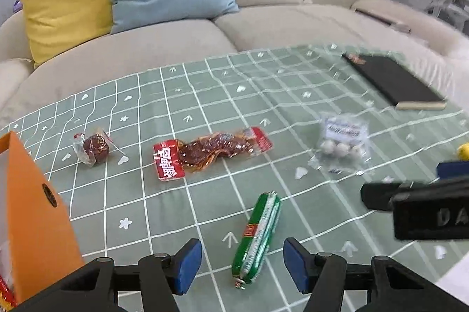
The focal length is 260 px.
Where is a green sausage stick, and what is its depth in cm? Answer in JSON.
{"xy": [257, 233], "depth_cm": 20.7}
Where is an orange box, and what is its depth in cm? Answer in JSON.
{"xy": [32, 214], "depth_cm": 14.2}
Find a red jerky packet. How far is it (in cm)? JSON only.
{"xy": [203, 156], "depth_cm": 28.4}
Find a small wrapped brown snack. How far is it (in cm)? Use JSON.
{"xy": [93, 148], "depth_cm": 28.5}
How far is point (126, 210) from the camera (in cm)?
25.2
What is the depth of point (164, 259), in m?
0.099
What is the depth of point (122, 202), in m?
0.259
